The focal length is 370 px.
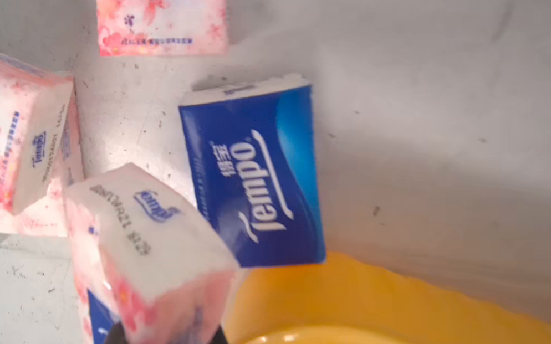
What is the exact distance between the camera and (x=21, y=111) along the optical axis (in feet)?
0.374

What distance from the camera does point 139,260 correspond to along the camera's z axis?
75 mm

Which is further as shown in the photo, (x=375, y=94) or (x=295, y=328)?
(x=375, y=94)

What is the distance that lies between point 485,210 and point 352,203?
0.174ft

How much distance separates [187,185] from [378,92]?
3.76 inches

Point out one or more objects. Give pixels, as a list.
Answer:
- pink pocket tissue packet (154, 258)

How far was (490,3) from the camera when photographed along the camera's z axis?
166 millimetres

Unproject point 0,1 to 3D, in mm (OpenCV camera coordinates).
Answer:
(-133, -78, 148)

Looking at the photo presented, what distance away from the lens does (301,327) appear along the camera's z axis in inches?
5.47

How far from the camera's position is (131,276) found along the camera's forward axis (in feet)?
0.235

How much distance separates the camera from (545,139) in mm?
186

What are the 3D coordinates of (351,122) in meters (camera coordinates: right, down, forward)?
(0.031, -0.021, 0.180)

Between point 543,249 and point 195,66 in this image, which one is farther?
point 543,249

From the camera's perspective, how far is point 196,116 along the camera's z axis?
0.481 ft

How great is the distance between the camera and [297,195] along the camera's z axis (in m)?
0.161

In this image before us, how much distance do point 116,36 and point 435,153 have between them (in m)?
0.143

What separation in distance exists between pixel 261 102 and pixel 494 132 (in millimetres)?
98
